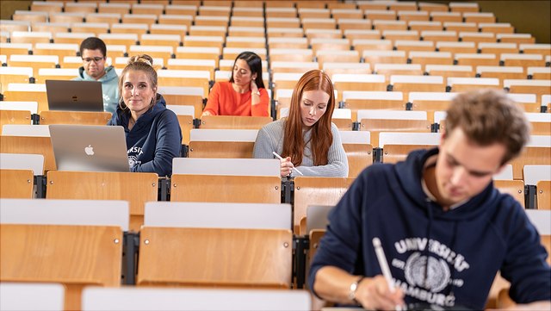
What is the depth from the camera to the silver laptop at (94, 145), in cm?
285.0
